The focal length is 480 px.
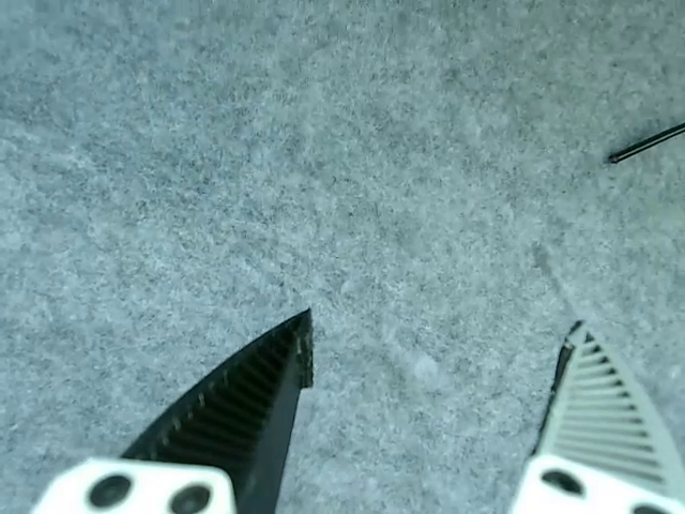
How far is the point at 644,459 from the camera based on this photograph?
0.08 meters

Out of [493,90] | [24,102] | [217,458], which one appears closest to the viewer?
[217,458]

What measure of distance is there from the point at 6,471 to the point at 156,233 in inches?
3.52

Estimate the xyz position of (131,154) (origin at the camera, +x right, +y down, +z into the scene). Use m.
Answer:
(-0.068, -0.033, 0.155)

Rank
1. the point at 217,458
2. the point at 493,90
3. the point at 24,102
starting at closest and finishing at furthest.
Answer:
the point at 217,458 → the point at 24,102 → the point at 493,90

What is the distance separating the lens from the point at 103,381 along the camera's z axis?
0.16m

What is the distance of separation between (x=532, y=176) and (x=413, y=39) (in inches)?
2.63

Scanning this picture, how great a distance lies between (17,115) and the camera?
14.8 centimetres

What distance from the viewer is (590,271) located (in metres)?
0.19

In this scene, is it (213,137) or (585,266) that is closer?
(213,137)

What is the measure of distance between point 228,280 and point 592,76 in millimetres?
156

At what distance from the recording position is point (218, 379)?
10.1 centimetres

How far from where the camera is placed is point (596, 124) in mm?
187

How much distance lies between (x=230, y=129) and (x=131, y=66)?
0.115ft

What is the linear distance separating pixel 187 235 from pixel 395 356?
85 mm

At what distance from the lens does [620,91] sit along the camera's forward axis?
7.42 inches

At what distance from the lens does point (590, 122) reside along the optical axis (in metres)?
0.19

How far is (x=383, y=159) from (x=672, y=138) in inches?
4.78

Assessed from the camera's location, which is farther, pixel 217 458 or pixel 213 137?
pixel 213 137

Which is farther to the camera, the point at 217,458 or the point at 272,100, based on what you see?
the point at 272,100

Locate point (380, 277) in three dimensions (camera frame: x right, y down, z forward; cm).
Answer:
(1.4, 0.8, 17.4)

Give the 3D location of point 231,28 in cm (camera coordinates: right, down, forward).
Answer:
(-3.6, -7.4, 15.8)

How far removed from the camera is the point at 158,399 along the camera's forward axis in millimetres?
162
